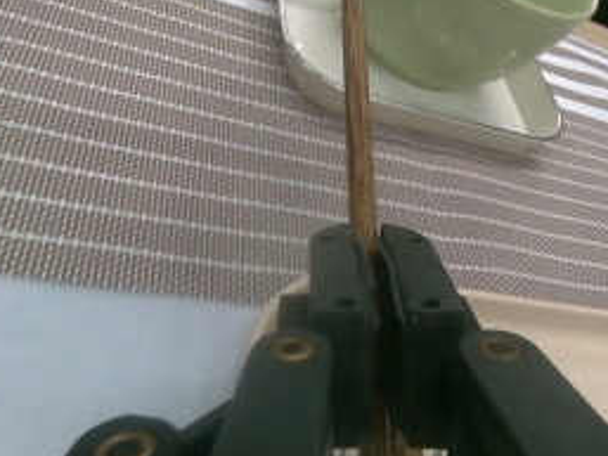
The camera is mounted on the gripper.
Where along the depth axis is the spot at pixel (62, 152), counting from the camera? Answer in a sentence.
In this image, the depth of the spot at pixel (62, 152) is roughly 16.2 cm.
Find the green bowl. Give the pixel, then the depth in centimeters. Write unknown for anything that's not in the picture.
(476, 12), 19.4 cm
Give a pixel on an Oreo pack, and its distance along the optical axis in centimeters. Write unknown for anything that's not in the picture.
unknown
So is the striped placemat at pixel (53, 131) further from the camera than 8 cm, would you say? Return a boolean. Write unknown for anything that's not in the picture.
True
